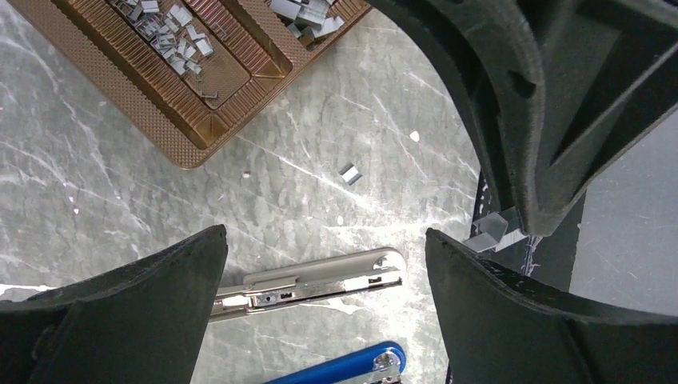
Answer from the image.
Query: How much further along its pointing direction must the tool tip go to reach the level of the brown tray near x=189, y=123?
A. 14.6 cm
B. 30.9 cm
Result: A. 14.6 cm
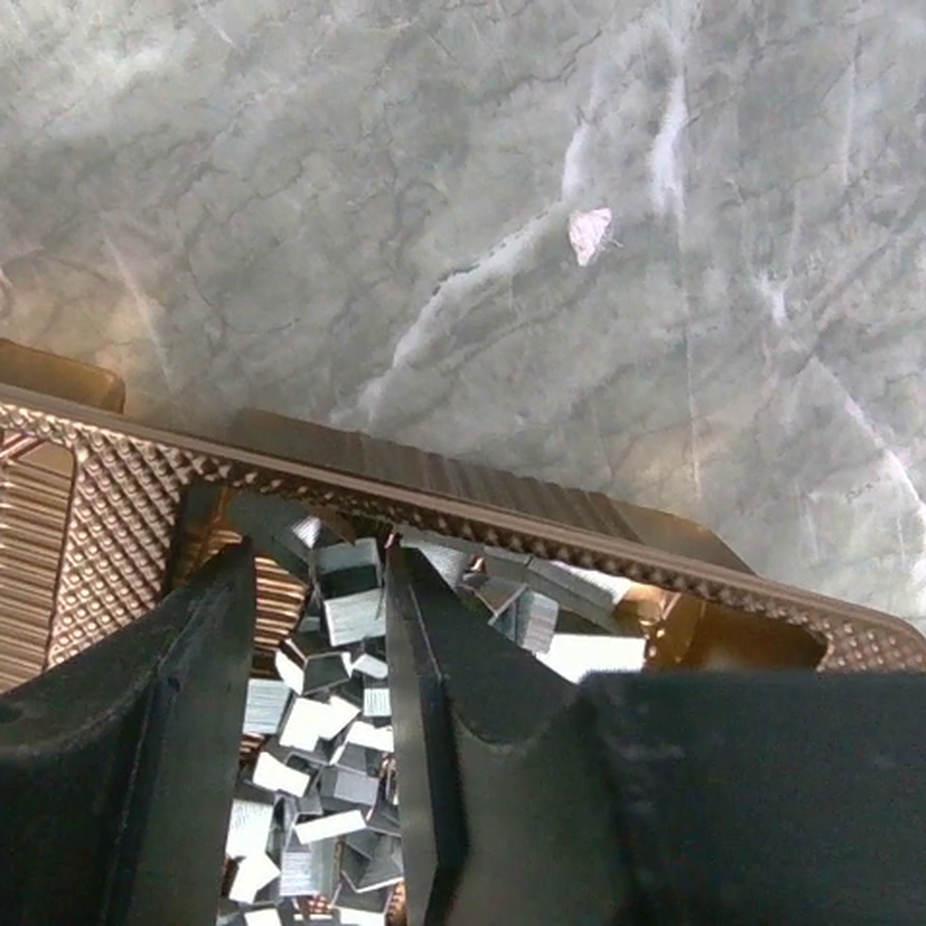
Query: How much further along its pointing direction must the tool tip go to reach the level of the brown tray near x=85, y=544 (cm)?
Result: 0.8 cm
